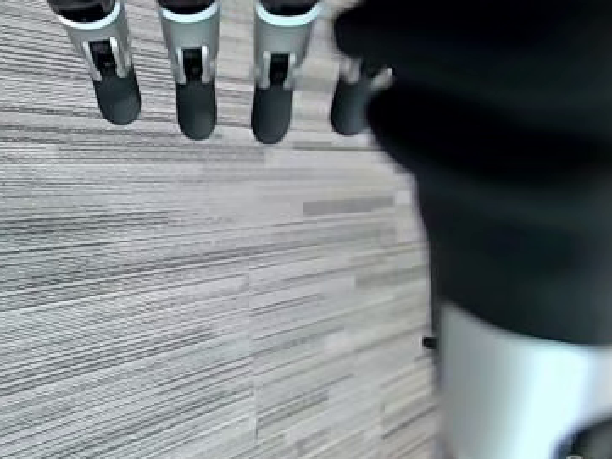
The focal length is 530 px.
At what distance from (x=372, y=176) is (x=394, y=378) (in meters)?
0.45

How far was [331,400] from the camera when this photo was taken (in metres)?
1.03

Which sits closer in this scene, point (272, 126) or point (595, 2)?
point (595, 2)

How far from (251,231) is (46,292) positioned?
1.117 ft

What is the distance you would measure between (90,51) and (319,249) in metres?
0.88

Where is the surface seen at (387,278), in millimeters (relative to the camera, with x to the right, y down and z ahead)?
(178, 108, 1172)

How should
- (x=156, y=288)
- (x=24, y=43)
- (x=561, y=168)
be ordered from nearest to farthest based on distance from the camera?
(x=561, y=168), (x=24, y=43), (x=156, y=288)

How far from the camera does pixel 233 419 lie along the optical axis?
0.86m

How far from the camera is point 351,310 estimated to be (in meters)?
1.08

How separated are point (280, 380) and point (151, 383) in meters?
0.26

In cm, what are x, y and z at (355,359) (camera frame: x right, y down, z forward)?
(10.0, 26.6, 108.8)

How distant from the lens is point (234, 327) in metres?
0.85

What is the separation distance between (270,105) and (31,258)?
565 millimetres

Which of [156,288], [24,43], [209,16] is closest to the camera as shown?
[209,16]

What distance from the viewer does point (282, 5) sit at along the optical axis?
110 millimetres

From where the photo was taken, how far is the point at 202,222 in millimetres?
799

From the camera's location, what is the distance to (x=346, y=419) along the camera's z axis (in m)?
1.07

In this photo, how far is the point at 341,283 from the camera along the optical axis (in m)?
1.05

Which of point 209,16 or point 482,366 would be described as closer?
point 482,366

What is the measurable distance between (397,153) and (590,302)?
0.03m

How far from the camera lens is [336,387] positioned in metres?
1.05

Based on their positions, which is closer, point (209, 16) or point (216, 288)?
point (209, 16)

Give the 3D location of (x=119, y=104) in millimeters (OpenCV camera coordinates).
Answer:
(-57, -38, 157)
